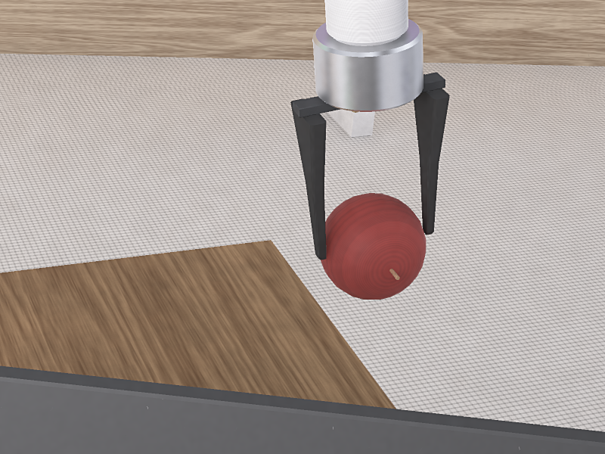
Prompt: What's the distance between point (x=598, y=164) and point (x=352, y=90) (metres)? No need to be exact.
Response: Around 2.82 m

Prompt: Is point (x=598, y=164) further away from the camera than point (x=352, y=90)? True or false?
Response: True

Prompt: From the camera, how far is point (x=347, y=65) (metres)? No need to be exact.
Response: Around 0.80 m

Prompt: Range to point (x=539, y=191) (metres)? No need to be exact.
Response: Around 3.37 m

